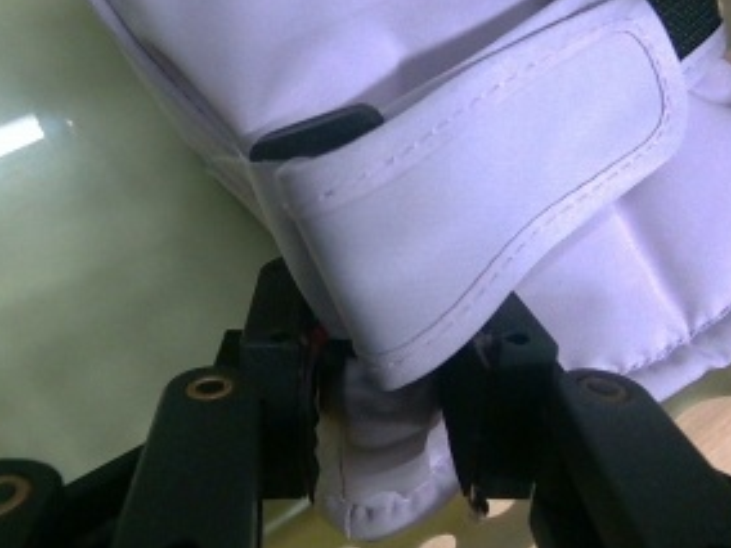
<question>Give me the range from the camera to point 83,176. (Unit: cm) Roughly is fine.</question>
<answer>Roughly 13 cm.</answer>
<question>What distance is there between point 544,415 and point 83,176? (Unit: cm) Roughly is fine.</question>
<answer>Roughly 11 cm in a straight line.</answer>
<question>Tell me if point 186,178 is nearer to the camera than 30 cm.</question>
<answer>Yes</answer>
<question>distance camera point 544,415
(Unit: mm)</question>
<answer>78 mm.</answer>
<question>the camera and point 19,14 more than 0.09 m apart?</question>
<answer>Yes</answer>
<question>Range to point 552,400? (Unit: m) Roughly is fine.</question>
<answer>0.07 m or so.</answer>
